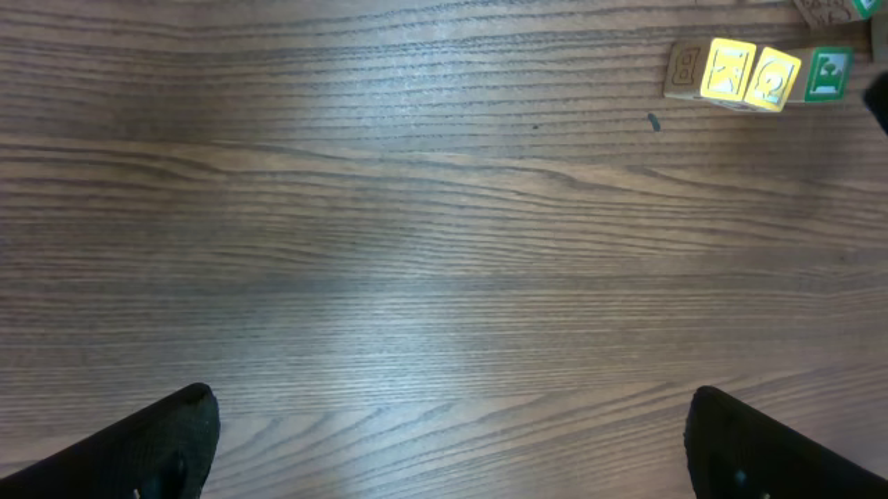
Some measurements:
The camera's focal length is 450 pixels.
<question>In which direction and by how much should the end effector translate sideways to align with the yellow-faced block at (779, 68)? No need to be exact.</question>
<answer>right 19 cm</answer>
<question>As seen by the hand camera, should the hand move up or down to line up on the yellow-faced block at (779, 68)?</question>
<answer>up</answer>
<question>Does the TCP fall short of the yellow-faced block at (779, 68) after 10 cm along its heading? Yes or no?</question>
<answer>yes</answer>
